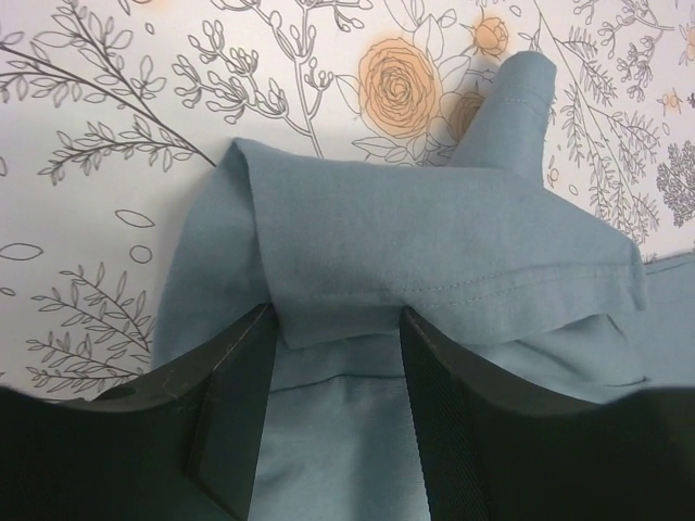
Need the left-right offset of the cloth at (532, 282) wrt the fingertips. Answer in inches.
right by 3.0 in

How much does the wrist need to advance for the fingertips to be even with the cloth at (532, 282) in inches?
0.8 in

